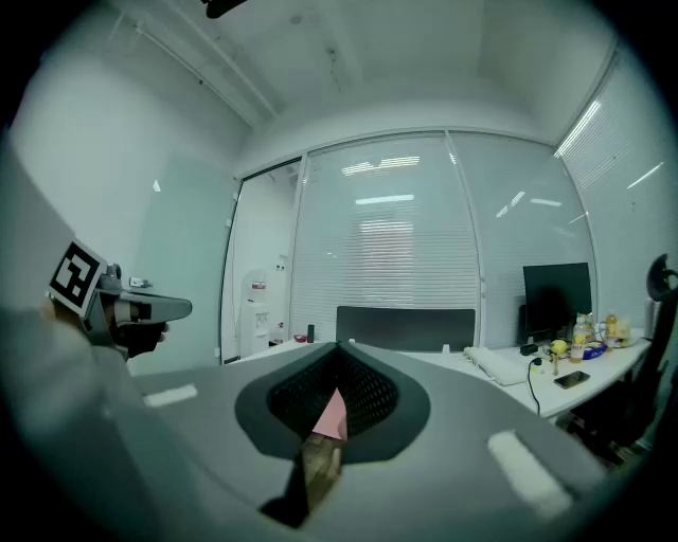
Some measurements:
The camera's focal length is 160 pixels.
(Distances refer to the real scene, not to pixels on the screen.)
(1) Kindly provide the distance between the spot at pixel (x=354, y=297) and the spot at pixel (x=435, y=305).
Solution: Close to 48.2cm.
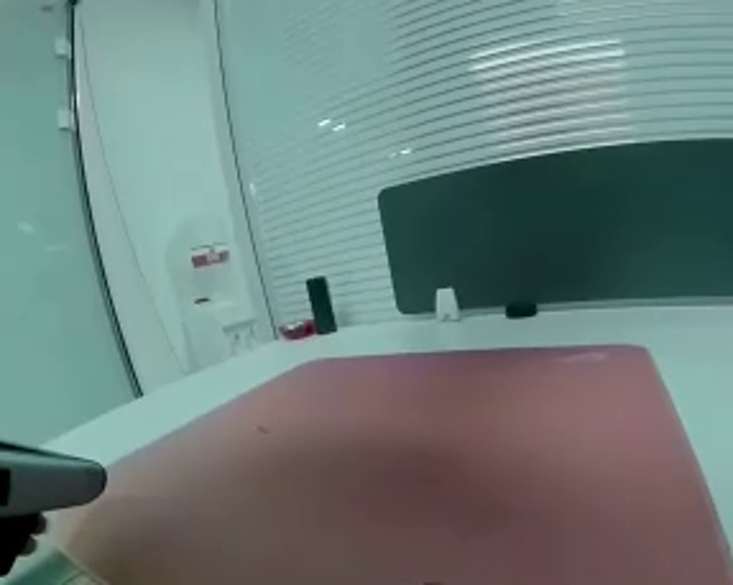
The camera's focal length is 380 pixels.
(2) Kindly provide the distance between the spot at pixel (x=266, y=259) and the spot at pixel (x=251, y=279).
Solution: Close to 7.0cm.
